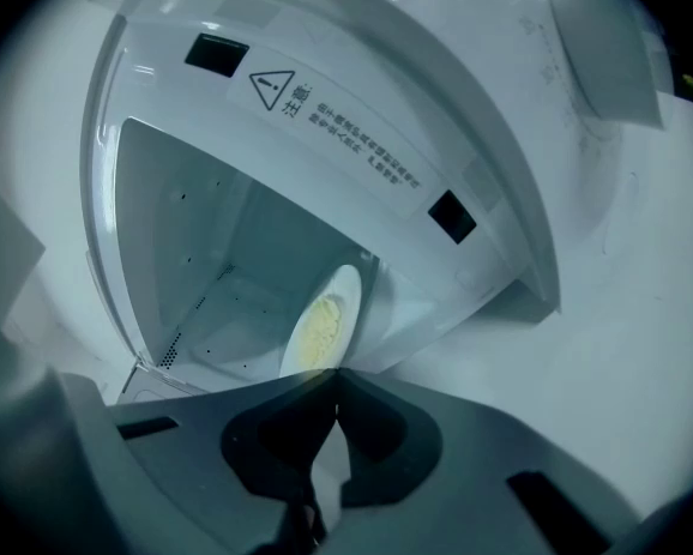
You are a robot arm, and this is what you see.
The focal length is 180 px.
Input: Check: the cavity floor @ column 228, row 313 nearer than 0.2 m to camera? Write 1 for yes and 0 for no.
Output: 0
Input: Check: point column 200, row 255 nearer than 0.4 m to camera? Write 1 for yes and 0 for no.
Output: 1
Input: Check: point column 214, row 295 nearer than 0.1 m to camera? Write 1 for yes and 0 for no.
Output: 0
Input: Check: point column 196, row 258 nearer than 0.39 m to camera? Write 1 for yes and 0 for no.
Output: 1
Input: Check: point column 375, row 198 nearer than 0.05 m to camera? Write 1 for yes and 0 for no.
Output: 0
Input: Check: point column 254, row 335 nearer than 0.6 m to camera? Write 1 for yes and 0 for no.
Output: 1
